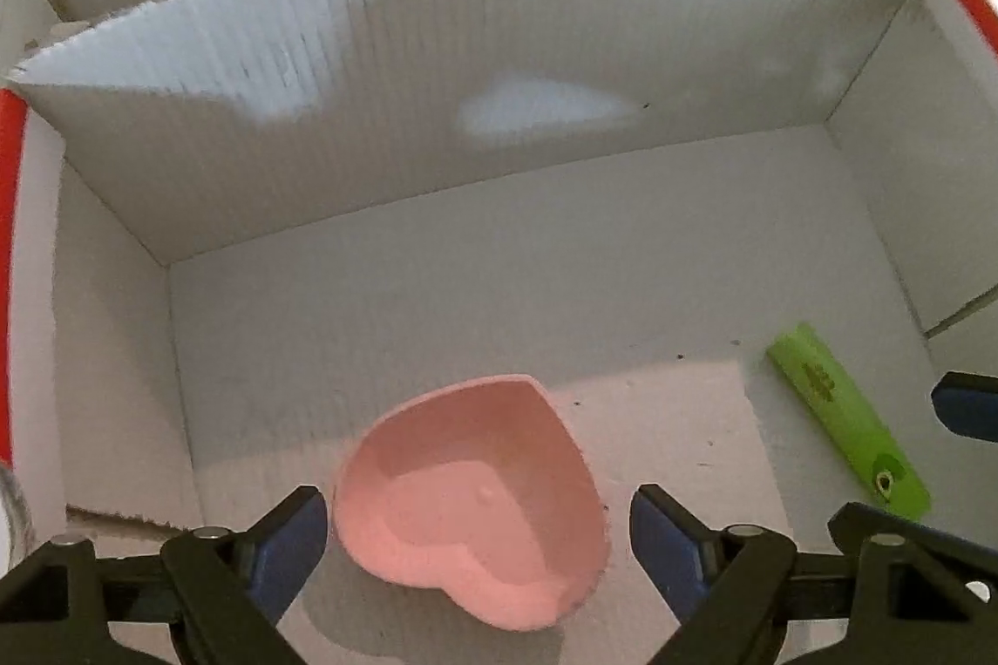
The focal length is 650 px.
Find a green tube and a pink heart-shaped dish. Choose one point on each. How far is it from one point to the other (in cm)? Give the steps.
Green tube: at (798, 353), depth ≈ 19.3 cm
Pink heart-shaped dish: at (469, 491), depth ≈ 18.4 cm
Difference in the image plane ≈ 11.3 cm
Depth difference = 19.3 − 18.4 = 0.9 cm
Distance = √(difference in the image plane² + depth difference²) = √(11.3² + 0.9²) = 11.3 cm
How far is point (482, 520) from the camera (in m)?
0.182
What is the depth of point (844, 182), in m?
0.227
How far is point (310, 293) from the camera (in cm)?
21.2
